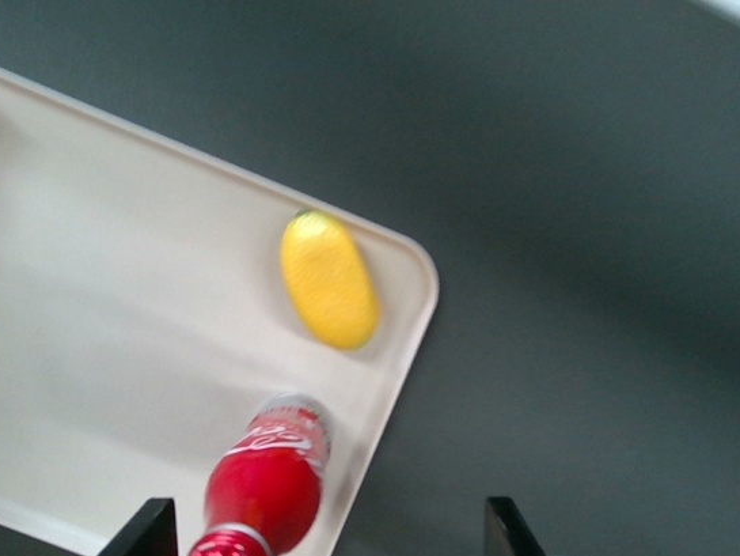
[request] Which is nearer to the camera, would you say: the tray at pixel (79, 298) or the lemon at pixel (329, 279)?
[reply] The lemon, it seems.
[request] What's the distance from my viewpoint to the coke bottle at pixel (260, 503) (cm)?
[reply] Its depth is about 20.8 centimetres.
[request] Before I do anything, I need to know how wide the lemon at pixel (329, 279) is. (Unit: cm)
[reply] Close to 4.6 centimetres.
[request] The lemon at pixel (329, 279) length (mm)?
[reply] It's about 85 millimetres long.
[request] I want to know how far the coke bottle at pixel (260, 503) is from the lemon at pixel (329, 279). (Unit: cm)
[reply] The distance is about 13.0 centimetres.
